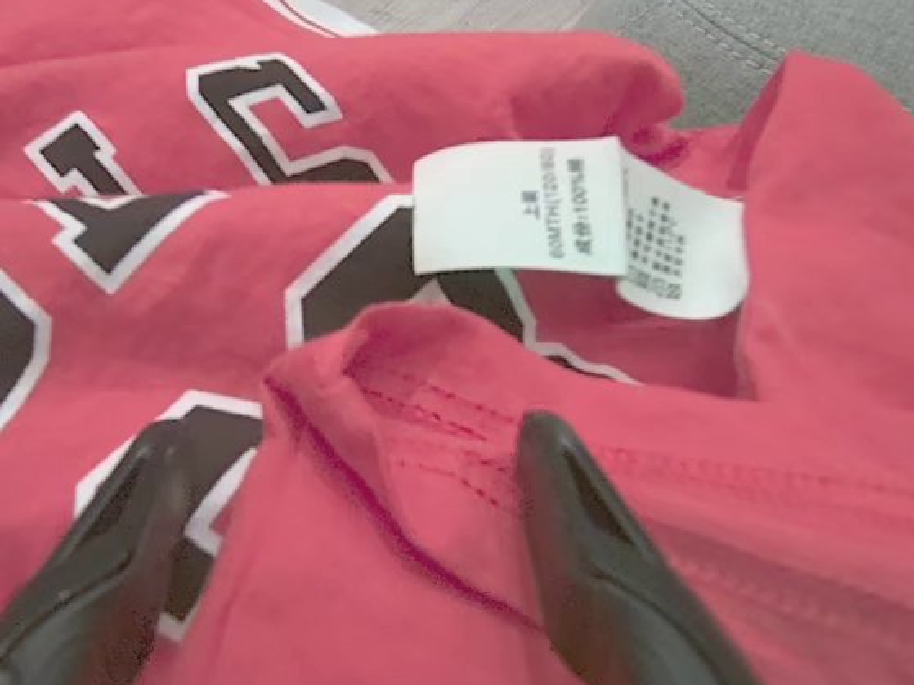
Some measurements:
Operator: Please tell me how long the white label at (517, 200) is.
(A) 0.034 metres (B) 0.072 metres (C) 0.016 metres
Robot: A
